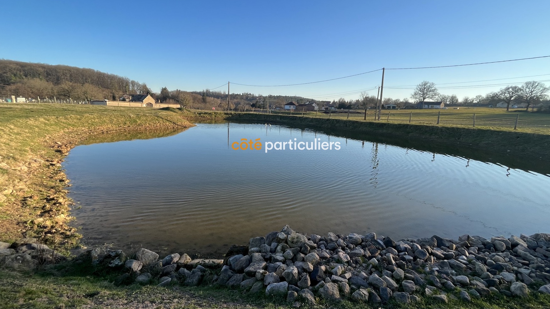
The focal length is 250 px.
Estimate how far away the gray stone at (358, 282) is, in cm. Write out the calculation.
Endpoints: (350, 277), (368, 287)
True size ≈ 38.2 cm
Size in pixels = √((368 - 350)² + (287 - 277)²) = 21 px
Depth = focal length × true size / size in pixels = 250 × 38.2 / 21 = 454.8 cm
